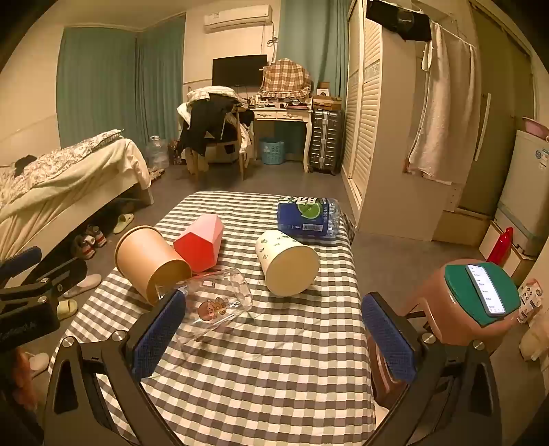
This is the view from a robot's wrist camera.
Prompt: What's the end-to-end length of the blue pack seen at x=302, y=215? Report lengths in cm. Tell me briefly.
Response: Probably 10.9 cm.

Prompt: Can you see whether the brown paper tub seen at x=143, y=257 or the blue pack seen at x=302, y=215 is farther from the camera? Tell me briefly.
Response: The blue pack, by depth.

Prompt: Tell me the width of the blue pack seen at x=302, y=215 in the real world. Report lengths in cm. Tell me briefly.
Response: 6.6 cm wide.

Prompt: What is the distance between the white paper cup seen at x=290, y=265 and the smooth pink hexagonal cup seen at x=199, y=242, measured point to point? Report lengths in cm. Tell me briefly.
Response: Roughly 12.8 cm in a straight line.

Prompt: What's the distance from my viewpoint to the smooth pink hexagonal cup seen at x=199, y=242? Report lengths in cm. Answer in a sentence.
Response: The depth is 27.6 cm.

